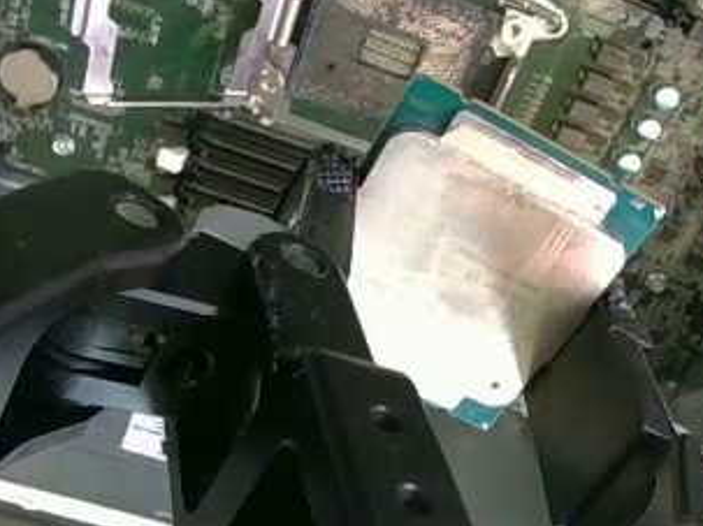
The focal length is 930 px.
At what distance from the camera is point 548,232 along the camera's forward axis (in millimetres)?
141

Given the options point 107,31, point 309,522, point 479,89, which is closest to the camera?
point 309,522

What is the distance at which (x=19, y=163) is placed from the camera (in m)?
0.347

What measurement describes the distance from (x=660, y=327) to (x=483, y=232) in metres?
0.250

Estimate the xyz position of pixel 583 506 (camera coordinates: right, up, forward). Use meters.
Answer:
(0.031, -0.033, 0.121)

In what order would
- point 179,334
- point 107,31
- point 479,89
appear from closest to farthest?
point 179,334 < point 107,31 < point 479,89

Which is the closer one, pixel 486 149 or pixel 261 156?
pixel 486 149

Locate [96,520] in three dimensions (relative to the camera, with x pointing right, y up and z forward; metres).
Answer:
(-0.063, -0.064, 0.229)

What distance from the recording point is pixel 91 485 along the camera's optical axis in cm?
23.4

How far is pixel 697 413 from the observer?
31.5cm

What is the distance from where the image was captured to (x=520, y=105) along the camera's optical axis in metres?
0.320

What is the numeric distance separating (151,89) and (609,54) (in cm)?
15.6

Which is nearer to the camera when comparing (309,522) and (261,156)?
(309,522)

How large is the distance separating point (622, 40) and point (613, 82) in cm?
1.4

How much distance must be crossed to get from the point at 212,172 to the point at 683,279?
0.603ft

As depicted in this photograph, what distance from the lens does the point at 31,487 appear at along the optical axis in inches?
8.88

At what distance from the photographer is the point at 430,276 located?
0.143 m

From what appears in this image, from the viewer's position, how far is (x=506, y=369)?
0.148m

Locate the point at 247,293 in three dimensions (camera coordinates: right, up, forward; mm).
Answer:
(-12, -4, 108)

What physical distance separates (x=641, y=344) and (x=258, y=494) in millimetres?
73

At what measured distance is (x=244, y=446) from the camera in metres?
0.095

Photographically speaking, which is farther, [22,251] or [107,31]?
[107,31]

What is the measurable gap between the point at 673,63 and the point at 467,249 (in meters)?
0.201
